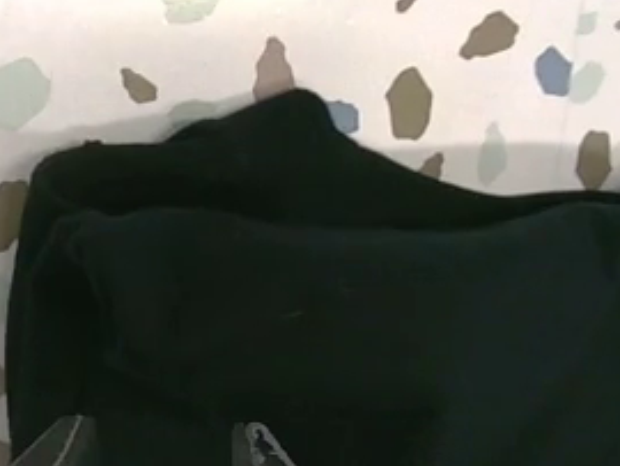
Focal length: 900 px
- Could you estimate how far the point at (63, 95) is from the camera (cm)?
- about 19.8 cm
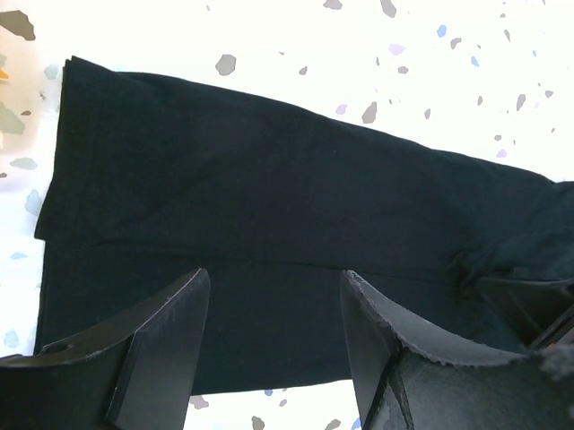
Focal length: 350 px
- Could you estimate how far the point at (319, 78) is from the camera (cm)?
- about 30.4 cm
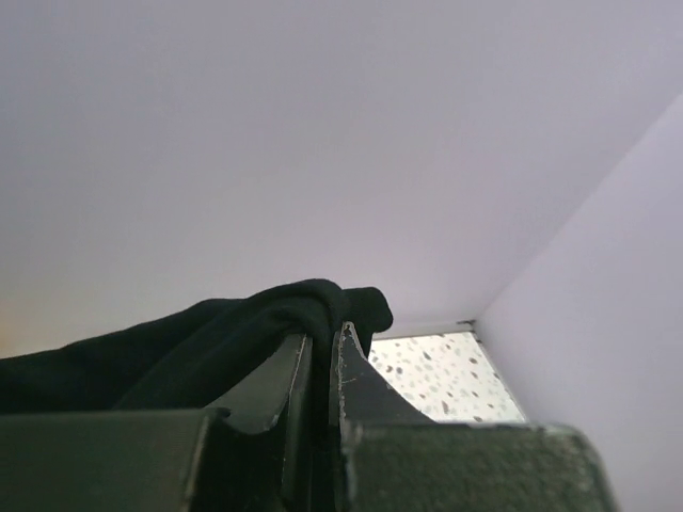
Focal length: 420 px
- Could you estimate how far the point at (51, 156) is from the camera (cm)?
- about 40.6 cm
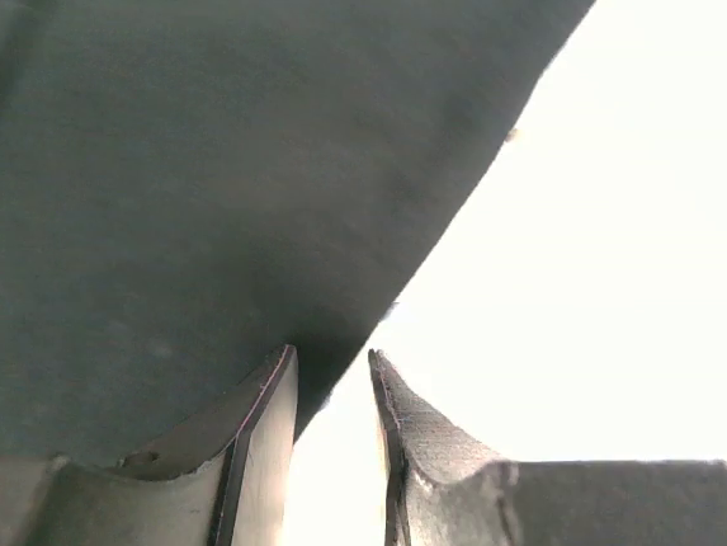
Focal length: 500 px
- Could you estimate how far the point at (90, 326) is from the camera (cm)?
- about 12.8 cm
